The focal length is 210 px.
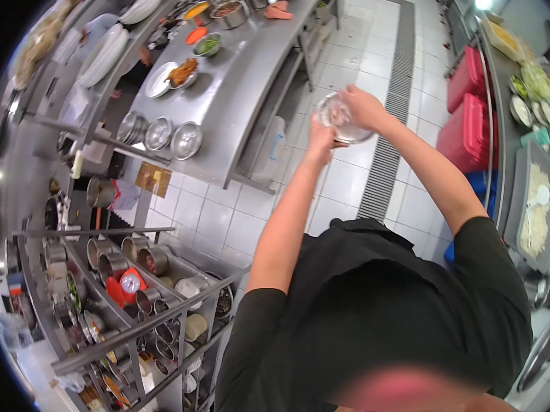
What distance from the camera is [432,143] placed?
1277 mm

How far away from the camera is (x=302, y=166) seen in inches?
16.73

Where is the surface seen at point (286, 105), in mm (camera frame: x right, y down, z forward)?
(65, -667, 1300)

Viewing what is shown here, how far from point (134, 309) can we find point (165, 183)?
1.434 meters

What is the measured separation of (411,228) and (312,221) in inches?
29.52

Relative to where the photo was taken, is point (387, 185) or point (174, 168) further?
point (387, 185)

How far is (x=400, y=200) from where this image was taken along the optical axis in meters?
1.373

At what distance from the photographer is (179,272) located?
118.9 centimetres

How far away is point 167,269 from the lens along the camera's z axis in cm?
121.8

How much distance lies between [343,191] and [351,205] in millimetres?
116

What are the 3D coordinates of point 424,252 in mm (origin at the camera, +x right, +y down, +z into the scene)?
(1043, 324, 1187)

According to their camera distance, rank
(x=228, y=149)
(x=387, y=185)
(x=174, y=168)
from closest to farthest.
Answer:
(x=228, y=149), (x=174, y=168), (x=387, y=185)

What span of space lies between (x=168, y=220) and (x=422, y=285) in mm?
2079

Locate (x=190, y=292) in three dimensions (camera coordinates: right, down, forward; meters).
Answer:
(-0.518, 0.512, 1.129)

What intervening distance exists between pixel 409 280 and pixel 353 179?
1.371 m

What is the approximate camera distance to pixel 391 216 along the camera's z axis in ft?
4.548

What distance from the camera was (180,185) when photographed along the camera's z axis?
190.5 centimetres

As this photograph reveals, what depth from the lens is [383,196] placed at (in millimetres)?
1423

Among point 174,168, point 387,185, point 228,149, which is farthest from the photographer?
point 387,185

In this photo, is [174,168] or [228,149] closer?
[228,149]

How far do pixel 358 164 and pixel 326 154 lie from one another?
1151mm

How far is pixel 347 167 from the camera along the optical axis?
1.478 m
